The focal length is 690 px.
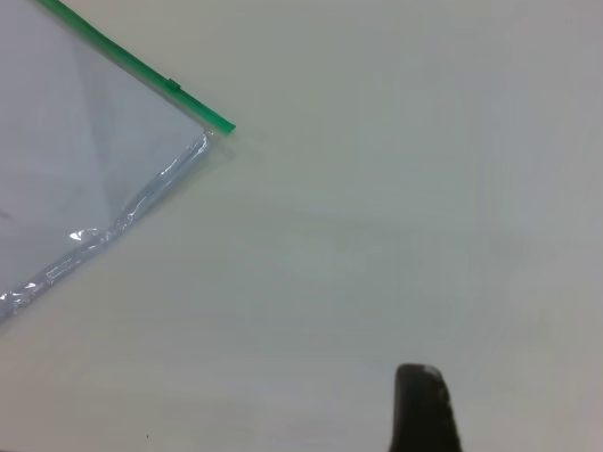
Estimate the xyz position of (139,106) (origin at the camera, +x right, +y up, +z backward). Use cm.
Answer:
(-13.7, 10.2, -59.0)

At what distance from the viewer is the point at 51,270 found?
50.7 centimetres

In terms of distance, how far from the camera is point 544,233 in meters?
0.547

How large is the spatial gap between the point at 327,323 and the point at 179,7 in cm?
34.7

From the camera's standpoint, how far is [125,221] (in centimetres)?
53.2

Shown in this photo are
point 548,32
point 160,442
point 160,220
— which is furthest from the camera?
point 548,32

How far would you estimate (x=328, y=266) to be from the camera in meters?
0.521

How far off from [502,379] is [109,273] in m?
0.289

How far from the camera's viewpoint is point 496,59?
64.3 centimetres

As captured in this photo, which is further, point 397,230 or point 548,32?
point 548,32

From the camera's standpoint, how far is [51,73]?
1.984 ft

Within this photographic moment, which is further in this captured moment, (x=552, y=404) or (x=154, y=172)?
(x=154, y=172)

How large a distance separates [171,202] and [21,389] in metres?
0.172

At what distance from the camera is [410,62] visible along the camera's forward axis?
63.7cm

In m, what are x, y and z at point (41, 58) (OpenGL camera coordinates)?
(-0.228, 0.147, -0.613)

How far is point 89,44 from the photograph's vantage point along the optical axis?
62.4 centimetres

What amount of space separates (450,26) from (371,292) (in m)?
0.297

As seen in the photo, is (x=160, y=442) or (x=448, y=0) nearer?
(x=160, y=442)

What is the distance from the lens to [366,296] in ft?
1.673

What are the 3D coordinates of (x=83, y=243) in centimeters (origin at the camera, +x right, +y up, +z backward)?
(-16.2, -1.3, -52.0)

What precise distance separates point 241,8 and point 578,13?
0.328 m

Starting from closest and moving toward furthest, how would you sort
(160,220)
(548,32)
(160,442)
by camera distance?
(160,442) < (160,220) < (548,32)

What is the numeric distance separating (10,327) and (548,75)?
49.8 centimetres
